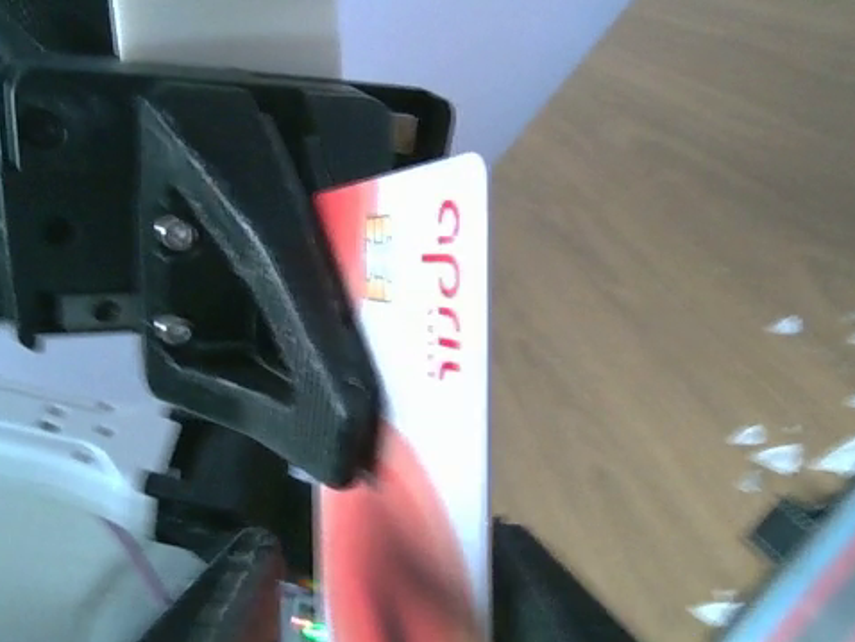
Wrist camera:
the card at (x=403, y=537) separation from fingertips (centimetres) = 1.1
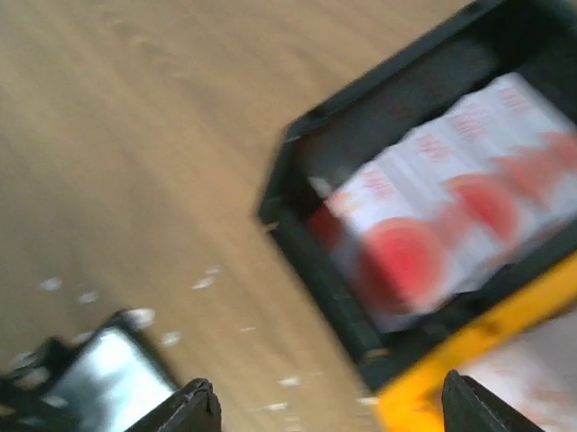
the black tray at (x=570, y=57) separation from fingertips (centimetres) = 20.6
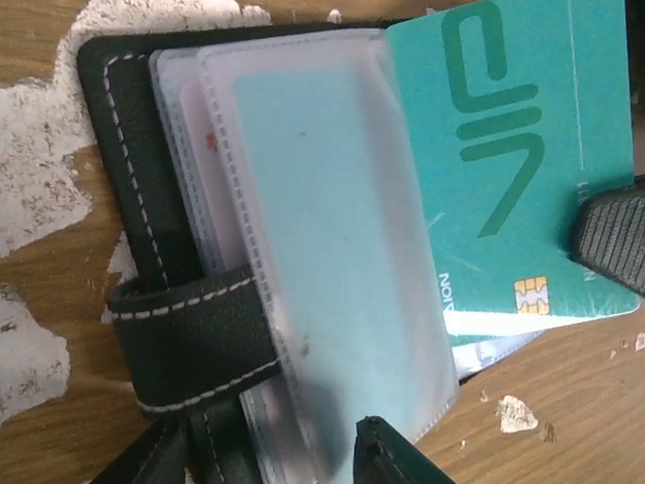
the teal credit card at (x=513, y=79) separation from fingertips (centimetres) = 10.2
